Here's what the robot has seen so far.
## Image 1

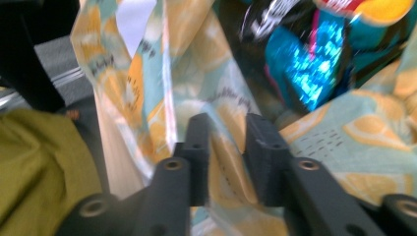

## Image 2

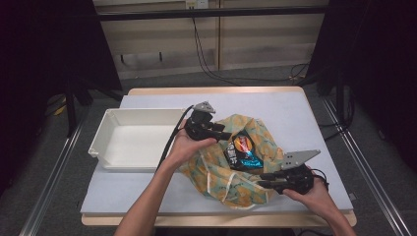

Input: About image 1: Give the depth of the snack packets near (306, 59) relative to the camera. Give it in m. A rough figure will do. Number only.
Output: 0.14
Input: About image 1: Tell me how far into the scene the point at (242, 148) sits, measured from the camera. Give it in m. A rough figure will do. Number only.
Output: 0.10
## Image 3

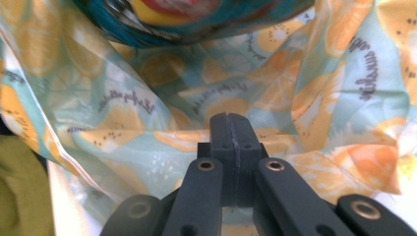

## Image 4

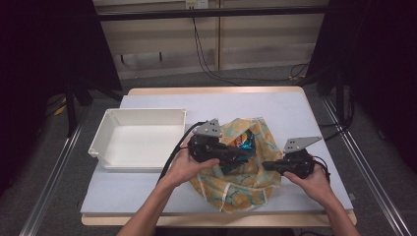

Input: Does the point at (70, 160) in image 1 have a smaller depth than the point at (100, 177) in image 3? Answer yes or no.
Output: No.
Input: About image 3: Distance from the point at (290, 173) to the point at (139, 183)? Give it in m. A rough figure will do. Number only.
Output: 0.06
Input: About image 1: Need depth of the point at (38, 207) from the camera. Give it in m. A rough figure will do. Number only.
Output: 0.24
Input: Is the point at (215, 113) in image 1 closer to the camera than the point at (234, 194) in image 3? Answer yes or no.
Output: No.
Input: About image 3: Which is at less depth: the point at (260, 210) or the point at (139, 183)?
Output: point at (260, 210)
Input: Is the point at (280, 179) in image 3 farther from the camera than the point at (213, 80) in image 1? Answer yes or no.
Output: No.
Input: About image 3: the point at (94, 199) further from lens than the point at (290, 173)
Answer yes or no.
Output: Yes.
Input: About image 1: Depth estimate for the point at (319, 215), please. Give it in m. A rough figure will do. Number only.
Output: 0.05
